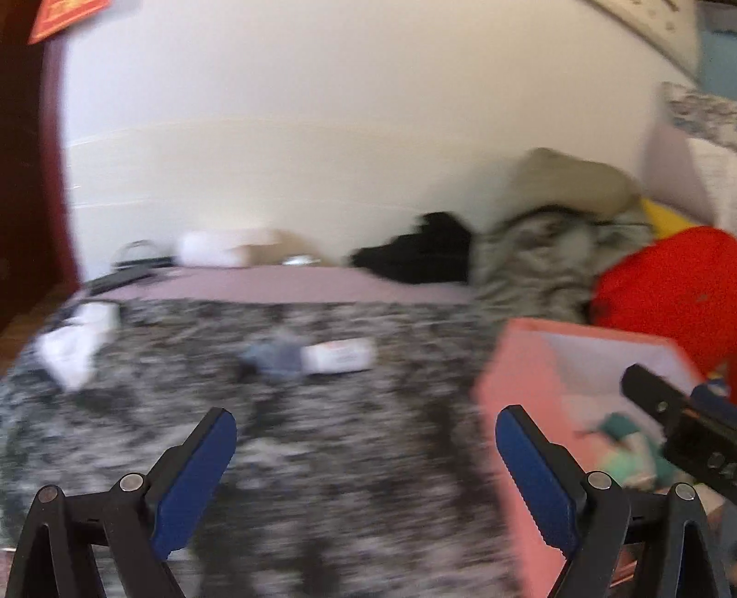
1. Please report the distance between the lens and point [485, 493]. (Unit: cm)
Depth: 30.7 cm.
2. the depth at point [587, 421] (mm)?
Depth: 401 mm.
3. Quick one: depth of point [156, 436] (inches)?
Approximately 12.2 in.
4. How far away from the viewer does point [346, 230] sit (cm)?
Around 75.4 cm.
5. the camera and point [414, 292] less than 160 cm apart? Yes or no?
Yes
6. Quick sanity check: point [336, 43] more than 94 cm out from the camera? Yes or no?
No
